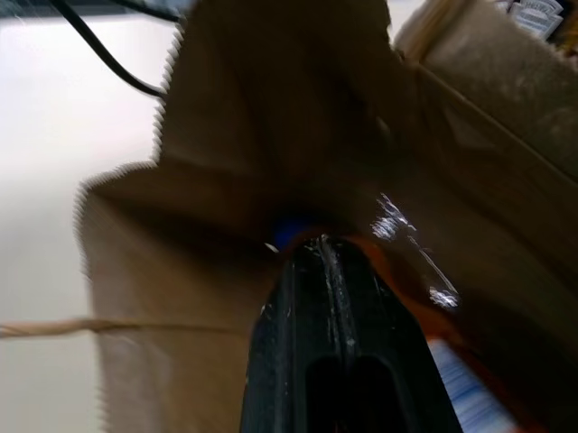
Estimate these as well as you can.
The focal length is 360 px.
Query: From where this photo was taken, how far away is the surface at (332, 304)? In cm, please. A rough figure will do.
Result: approx. 7 cm
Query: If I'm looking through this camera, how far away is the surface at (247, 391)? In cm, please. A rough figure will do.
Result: approx. 6 cm
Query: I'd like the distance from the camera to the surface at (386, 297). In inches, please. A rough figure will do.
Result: approx. 3 in
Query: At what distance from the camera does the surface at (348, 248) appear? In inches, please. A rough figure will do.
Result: approx. 3 in
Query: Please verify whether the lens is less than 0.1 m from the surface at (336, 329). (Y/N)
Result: Y
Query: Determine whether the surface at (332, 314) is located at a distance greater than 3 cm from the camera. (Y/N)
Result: Y
